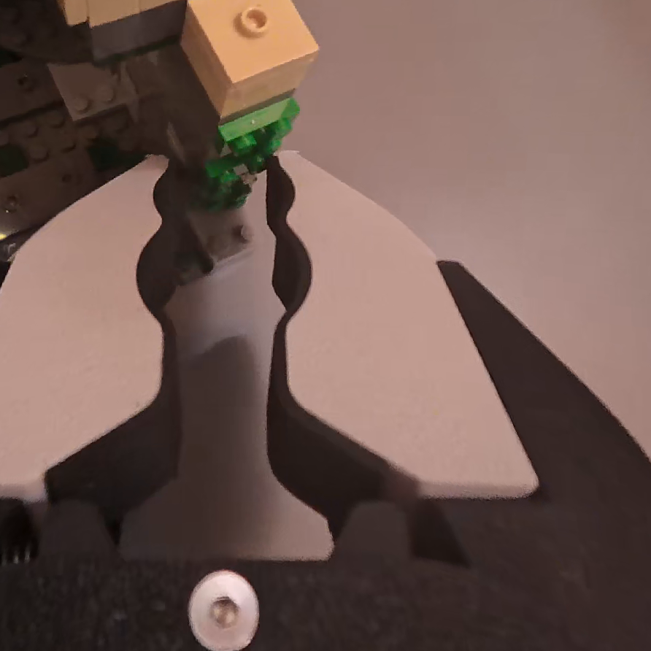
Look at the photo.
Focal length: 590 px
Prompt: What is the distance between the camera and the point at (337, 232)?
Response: 10.1 centimeters

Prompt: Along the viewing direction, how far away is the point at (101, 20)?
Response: 7.7 centimeters

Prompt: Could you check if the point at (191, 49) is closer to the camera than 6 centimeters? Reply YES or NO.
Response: NO

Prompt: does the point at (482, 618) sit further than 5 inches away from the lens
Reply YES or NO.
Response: NO

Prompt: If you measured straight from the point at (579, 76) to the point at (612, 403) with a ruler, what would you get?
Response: 11.3 centimeters

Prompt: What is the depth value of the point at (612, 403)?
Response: 20.5 centimeters

